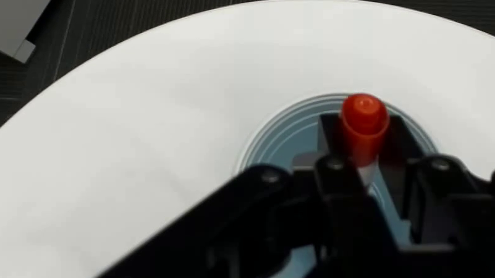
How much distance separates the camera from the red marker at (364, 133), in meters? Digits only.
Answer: 0.152
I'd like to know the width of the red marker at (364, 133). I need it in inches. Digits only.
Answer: 0.5
